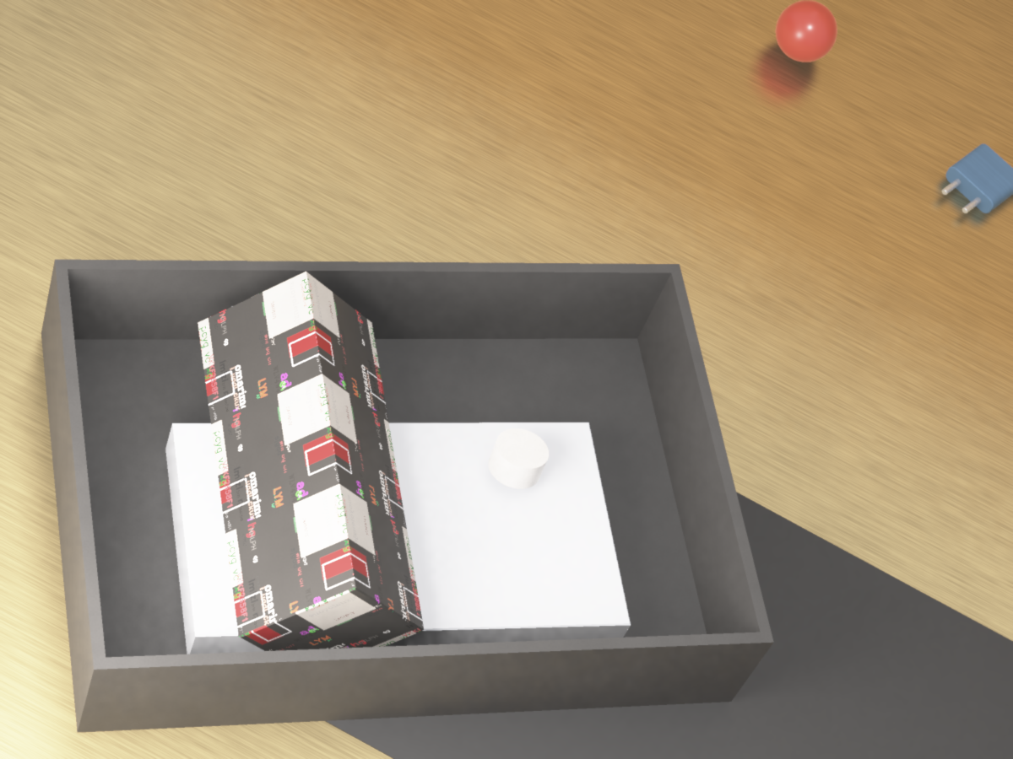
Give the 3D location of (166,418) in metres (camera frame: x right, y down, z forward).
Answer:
(-0.199, 0.023, 1.509)

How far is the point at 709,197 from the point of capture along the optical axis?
5.630ft

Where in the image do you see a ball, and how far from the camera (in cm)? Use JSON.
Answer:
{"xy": [806, 30], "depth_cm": 177.4}

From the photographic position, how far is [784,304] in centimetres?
168.1

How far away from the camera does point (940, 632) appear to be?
61.71 inches

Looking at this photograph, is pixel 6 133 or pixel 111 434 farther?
pixel 6 133

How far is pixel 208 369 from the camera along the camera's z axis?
1471 mm

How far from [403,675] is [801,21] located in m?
0.612

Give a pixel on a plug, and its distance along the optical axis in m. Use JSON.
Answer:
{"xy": [981, 179], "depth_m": 1.768}

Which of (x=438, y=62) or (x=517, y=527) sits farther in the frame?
(x=438, y=62)

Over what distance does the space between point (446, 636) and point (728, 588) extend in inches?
6.62

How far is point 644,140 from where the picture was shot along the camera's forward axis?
5.675ft

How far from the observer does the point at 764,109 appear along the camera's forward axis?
1773 millimetres

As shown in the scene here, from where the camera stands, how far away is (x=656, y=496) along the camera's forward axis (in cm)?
156.7

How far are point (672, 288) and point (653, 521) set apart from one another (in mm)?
143

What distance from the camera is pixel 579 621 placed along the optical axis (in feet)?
4.819

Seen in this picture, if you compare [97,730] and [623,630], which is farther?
[623,630]

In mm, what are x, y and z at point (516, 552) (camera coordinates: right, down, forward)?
(6, 100, 1484)

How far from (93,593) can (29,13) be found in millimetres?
471
